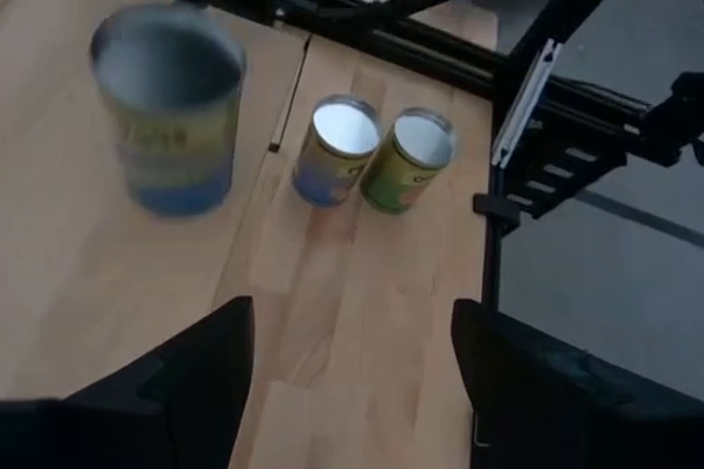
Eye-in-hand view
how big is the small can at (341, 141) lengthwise approximately 11.1cm
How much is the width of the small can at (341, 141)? approximately 6.3cm
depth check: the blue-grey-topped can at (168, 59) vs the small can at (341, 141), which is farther the small can
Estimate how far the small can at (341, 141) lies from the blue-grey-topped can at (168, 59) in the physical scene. approximately 20.6cm
